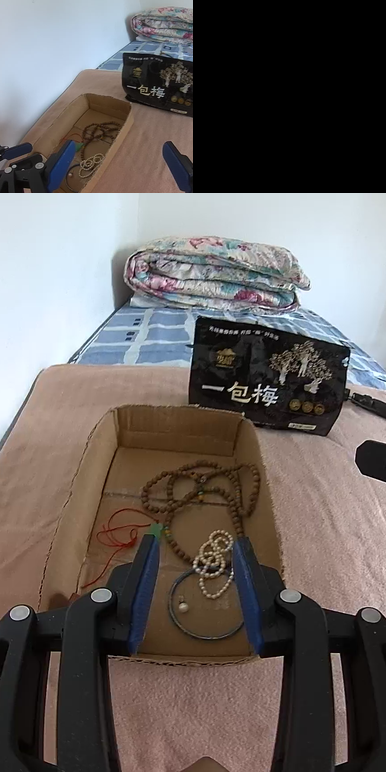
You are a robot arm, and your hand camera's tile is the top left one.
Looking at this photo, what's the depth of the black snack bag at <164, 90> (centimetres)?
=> 28.7 centimetres, roughly.
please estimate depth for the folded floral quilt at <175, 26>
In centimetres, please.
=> About 70.5 centimetres.
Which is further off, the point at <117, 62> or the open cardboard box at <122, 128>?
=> My answer is the point at <117, 62>.
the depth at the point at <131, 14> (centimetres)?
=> The depth is 95.8 centimetres.
